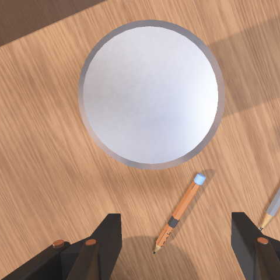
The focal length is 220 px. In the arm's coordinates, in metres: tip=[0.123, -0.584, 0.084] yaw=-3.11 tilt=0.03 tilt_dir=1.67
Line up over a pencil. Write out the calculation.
Pencil: at (180, 211)
Where the gripper would land: (175, 181)
Gap right in the picture: about 0.004 m
Gap up in the picture: about -0.028 m
Picture right, in the arm's axes = (cos(yaw), sin(yaw)) = (cos(-3.11), sin(-3.11)) = (-1.000, -0.032)
Picture up, in the arm's axes = (-sin(yaw), cos(yaw)) = (0.032, -1.000)
Move = gap right * picture right + gap up * picture up = 0.004 * (-1.000, -0.032) + (-0.028) * (0.032, -1.000) = (-0.005, 0.028) m
New position = tip + move = (0.123, -0.584) + (-0.005, 0.028) = (0.118, -0.556) m
Length of the move = sqrt((-0.005)^2 + 0.028^2) = 0.028 m
Already lined up (within 0.02 m)? 0.028 >= 0.02, so no
